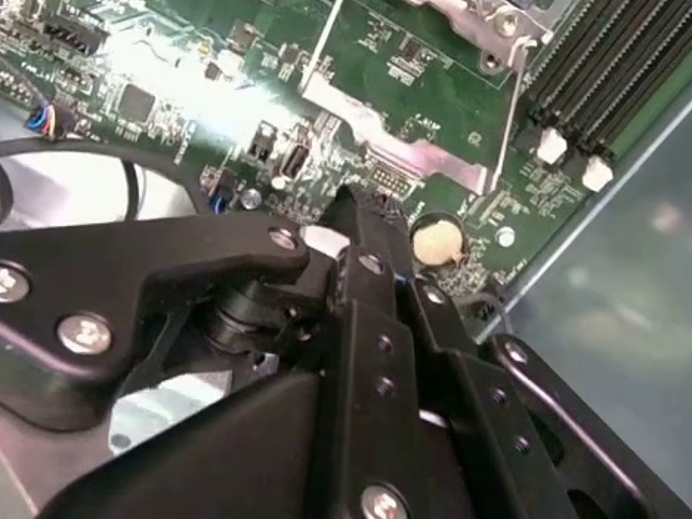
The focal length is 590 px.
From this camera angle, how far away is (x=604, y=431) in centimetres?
10.9

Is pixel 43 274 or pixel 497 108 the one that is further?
pixel 497 108

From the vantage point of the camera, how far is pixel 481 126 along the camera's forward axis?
211 mm

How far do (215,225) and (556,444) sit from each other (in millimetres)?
72

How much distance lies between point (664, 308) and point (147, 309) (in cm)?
15.9

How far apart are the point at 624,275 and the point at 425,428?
0.13 metres

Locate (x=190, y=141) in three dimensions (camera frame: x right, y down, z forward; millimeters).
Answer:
(-57, -43, 212)

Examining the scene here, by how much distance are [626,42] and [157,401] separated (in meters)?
0.19

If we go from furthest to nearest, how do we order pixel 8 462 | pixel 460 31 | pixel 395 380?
1. pixel 460 31
2. pixel 395 380
3. pixel 8 462

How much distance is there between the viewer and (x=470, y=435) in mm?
87

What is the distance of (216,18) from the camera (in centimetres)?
19.0

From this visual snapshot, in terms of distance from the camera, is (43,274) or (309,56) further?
(309,56)

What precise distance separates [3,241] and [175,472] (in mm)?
38

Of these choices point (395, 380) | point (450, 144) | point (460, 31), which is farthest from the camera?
point (450, 144)

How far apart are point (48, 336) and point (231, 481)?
2.6 cm

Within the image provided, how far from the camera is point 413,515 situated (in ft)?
0.21

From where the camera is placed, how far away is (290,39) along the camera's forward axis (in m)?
0.19

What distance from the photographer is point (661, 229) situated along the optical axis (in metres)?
0.19

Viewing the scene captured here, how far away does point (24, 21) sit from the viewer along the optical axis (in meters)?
0.19

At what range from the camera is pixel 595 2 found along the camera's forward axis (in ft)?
0.62

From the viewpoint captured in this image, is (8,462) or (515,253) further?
(515,253)

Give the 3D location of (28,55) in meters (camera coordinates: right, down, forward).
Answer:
(-0.108, -0.070, 0.195)

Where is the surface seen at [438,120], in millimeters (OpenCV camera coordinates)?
(33, -49, 210)
